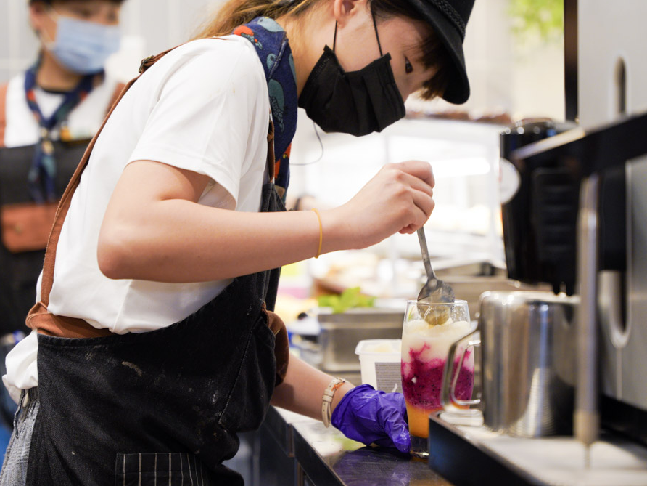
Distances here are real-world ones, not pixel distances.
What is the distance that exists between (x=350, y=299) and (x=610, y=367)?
1.36m

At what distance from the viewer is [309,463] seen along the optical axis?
130cm

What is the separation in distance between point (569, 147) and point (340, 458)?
68cm

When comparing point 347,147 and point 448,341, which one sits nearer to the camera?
point 448,341

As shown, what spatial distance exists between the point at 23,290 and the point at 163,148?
202 cm

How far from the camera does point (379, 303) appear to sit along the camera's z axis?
7.95ft

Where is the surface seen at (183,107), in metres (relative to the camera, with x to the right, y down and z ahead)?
(-0.18, -0.17, 1.02)

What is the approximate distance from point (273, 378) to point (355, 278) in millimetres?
2063

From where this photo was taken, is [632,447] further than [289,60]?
No

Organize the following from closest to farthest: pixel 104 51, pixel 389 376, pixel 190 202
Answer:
pixel 190 202, pixel 389 376, pixel 104 51

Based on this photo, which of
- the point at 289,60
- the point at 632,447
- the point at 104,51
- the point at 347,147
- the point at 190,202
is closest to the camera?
the point at 632,447

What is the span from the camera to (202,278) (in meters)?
1.02

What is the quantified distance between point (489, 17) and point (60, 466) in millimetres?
3841

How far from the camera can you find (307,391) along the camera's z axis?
56.1 inches

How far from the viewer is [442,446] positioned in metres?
0.91

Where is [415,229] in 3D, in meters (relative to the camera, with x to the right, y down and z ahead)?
(0.13, -0.02, 1.15)

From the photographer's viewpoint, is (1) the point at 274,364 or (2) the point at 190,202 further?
(1) the point at 274,364

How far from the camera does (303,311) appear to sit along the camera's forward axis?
8.58 feet

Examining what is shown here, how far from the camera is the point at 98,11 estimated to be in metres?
2.95

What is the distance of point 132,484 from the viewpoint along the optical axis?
112 cm

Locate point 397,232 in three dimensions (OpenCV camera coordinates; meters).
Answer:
(0.10, -0.02, 1.12)

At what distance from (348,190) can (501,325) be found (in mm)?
2992

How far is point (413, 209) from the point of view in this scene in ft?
3.59
